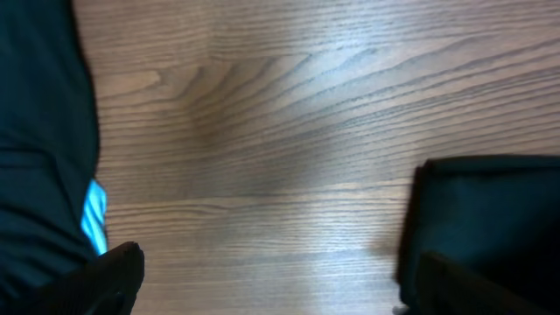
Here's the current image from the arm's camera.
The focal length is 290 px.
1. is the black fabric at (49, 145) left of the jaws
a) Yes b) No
a)
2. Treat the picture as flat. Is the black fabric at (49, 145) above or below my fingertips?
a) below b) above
b)
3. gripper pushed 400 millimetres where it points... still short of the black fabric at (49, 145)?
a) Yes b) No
b)
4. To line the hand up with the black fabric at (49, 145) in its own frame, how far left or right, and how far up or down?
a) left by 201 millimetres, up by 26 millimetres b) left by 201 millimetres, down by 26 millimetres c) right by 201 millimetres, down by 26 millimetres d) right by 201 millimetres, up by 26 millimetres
b)
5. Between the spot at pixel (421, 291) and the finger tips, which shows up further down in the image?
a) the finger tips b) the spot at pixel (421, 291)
b)
